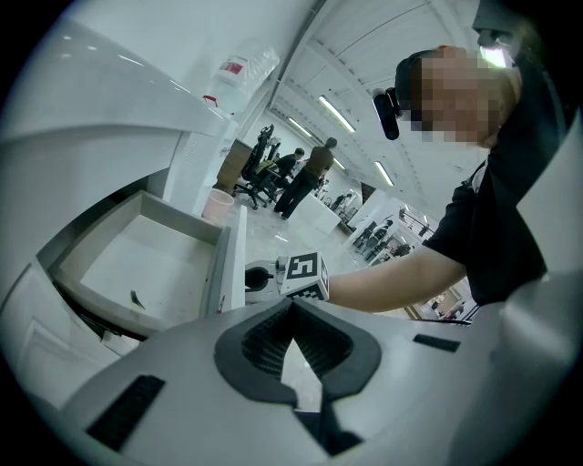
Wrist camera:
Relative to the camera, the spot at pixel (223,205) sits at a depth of 116 centimetres.
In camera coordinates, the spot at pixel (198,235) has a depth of 31 centimetres.
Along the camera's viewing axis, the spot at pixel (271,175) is 200 centimetres out.
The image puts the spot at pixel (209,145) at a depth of 60 centimetres.
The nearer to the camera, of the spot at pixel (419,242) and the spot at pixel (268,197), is the spot at pixel (268,197).
